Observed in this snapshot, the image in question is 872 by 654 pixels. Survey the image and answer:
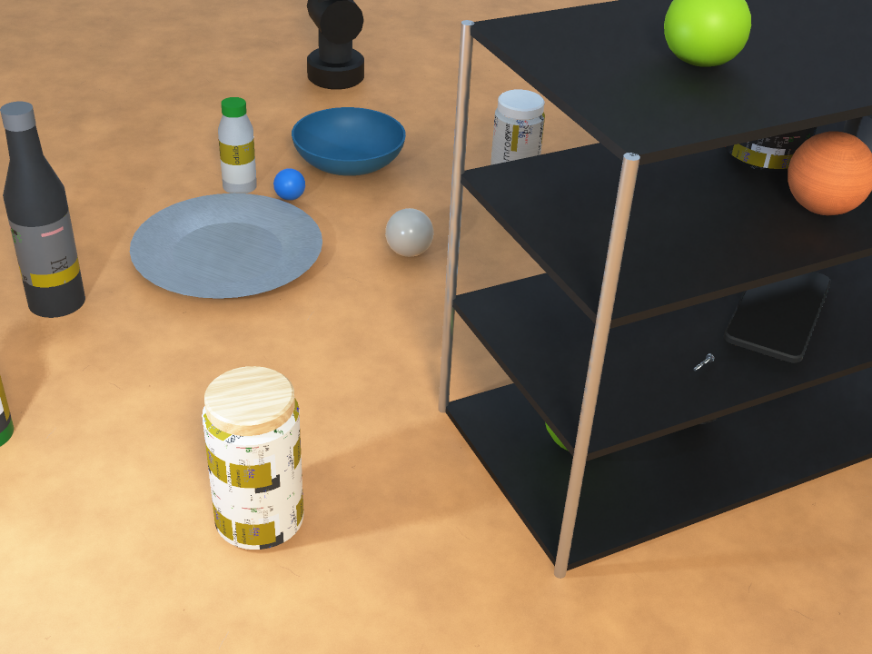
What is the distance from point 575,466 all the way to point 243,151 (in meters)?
0.697

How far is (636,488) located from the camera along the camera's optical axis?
0.998 meters

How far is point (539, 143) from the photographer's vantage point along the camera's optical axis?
1.342 metres

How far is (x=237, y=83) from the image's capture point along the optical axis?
1639 millimetres

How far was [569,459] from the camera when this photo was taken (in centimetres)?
102.4

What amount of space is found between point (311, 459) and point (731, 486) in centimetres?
38.9

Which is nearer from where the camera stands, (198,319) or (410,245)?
(198,319)

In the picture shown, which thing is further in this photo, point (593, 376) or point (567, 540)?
point (567, 540)

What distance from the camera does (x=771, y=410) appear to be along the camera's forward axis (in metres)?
1.092

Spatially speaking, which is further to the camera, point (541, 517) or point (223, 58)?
point (223, 58)

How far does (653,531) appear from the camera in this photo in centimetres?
95.7

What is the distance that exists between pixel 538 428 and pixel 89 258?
0.568 metres

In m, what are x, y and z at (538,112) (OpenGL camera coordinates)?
(0.123, 0.258, -1.314)

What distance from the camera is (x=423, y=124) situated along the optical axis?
1559mm

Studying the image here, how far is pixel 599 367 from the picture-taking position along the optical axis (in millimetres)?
781

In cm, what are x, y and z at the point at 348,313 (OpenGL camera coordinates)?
(-9.6, 1.4, -120.0)

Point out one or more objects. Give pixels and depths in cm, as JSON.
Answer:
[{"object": "bowl", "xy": [348, 140], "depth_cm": 149.7}, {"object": "bottle", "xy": [39, 220], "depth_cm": 109.9}]

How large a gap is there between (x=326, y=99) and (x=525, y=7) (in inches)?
19.80
